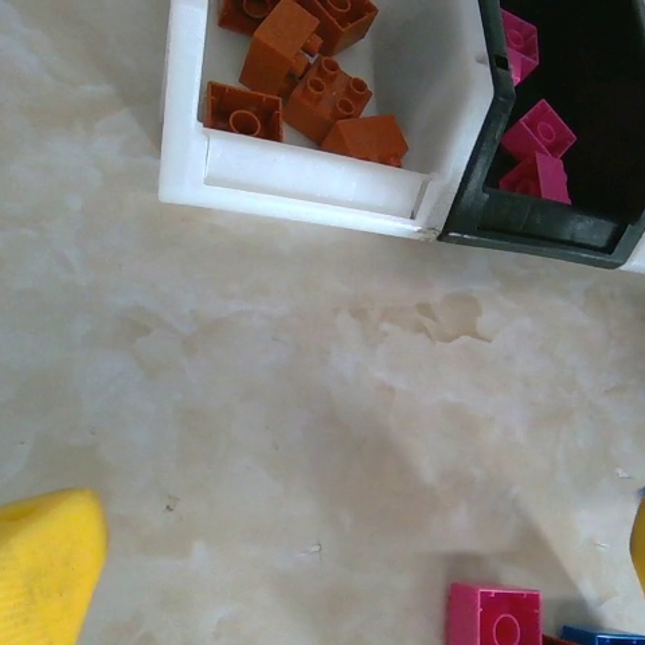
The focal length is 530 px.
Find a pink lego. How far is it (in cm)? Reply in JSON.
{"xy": [493, 618], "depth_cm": 20.8}
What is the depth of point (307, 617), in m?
0.197
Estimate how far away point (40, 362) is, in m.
0.185
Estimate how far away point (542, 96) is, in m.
0.343
